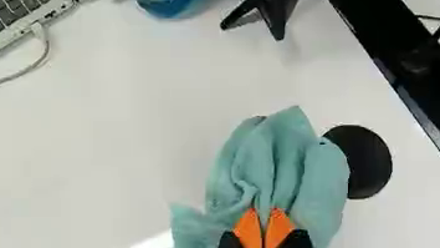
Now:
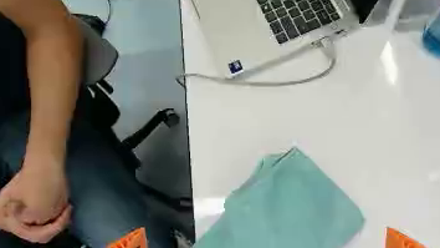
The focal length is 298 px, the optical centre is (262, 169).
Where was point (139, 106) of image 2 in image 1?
out of view
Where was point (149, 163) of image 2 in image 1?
hidden
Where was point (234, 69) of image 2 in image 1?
out of view
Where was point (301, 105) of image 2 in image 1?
[17, 101]
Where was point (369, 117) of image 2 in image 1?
[94, 95]
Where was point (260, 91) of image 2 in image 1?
out of view
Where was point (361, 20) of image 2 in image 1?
out of view
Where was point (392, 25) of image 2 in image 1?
out of view
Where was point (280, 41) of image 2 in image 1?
out of view
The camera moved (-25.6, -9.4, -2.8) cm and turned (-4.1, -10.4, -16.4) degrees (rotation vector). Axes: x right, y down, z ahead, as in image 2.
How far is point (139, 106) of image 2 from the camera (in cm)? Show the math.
Same point in image 1: out of view, so can't triangulate
Depth ≈ 136.9 cm
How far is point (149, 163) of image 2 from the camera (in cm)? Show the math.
Same point in image 1: hidden, so can't triangulate
Depth ≈ 128.4 cm
